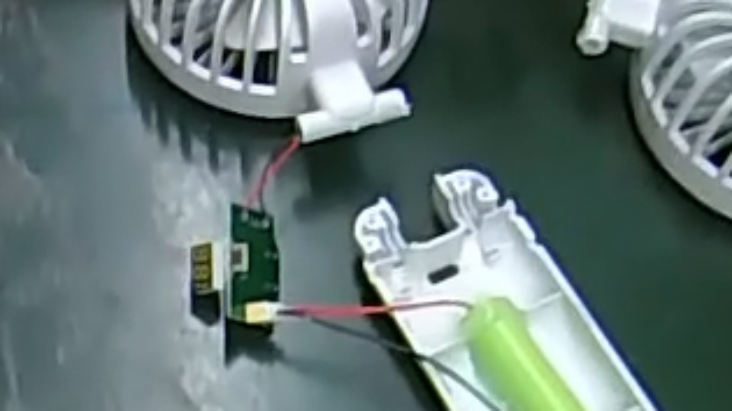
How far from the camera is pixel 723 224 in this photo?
1.242ft

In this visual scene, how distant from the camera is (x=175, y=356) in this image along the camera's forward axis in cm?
33.4

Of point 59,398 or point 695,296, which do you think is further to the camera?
point 695,296

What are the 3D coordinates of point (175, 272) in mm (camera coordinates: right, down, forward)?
(-51, 18, 345)

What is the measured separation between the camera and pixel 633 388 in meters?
0.33

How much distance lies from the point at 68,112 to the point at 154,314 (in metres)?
0.07

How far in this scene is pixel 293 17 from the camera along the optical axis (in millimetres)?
349

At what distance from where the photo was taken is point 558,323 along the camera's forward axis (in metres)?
0.34

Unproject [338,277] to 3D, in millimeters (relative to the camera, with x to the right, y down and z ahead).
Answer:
(-8, 20, 363)

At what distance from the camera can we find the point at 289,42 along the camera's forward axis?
350 millimetres

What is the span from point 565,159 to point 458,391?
0.10 meters

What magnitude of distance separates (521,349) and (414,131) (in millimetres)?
112

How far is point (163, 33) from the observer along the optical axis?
0.36 meters

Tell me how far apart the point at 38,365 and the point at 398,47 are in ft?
0.44

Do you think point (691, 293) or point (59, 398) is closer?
point (59, 398)

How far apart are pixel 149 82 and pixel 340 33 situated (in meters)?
0.07

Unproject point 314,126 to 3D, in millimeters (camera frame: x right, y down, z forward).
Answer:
(-14, -21, 347)

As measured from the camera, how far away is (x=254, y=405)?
0.33m

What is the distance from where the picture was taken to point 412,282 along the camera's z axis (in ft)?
1.16

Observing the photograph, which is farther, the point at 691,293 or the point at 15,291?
the point at 691,293

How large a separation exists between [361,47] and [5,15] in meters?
0.11
